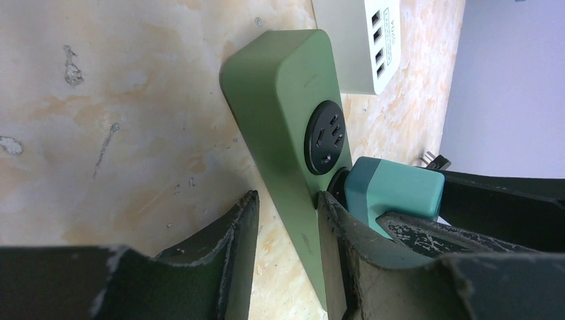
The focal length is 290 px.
If you cut the photo in half but wanted to keep the teal plug, which half would you keep, right or left? Answer: right
Which way, left or right, would I slide the gripper in a photo edit to move it away from the teal plug? Answer: left
